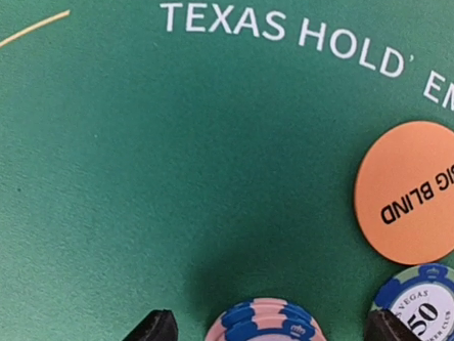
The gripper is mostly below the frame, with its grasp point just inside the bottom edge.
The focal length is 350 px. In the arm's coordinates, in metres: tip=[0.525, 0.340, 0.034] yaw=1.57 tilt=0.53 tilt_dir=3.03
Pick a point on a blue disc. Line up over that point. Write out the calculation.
Blue disc: pixel (428, 296)
Where the gripper would land: (270, 330)
Gap right in the picture ~ 0.055 m
Gap up in the picture ~ 0.003 m
Picture right, in the arm's axes = (cos(yaw), sin(yaw)) = (cos(1.57), sin(1.57)) = (0.001, 1.000)
Picture up, in the arm's axes = (-sin(yaw), cos(yaw)) = (-1.000, 0.001)
Move = gap right * picture right + gap up * picture up = 0.055 * (0.001, 1.000) + 0.003 * (-1.000, 0.001) = (-0.003, 0.055) m
Goal = tip + move = (0.525, 0.340) + (-0.003, 0.055) = (0.522, 0.395) m
Length of the move = sqrt((-0.003)**2 + 0.055**2) = 0.055 m
Lined up before moving (within 0.02 m)? 0.055 >= 0.02, so no
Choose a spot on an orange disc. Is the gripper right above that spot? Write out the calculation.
Orange disc: pixel (417, 184)
Where the gripper would land: (270, 330)
Gap right in the picture ~ 0.051 m
Gap up in the picture ~ 0.042 m
Picture right, in the arm's axes = (cos(yaw), sin(yaw)) = (cos(1.57), sin(1.57)) = (0.001, 1.000)
Picture up, in the arm's axes = (-sin(yaw), cos(yaw)) = (-1.000, 0.001)
Move = gap right * picture right + gap up * picture up = 0.051 * (0.001, 1.000) + 0.042 * (-1.000, 0.001) = (-0.042, 0.051) m
Goal = tip + move = (0.525, 0.340) + (-0.042, 0.051) = (0.483, 0.391) m
Length of the move = sqrt((-0.042)**2 + 0.051**2) = 0.066 m
Lined up (within 0.02 m)? 0.066 >= 0.02, so no
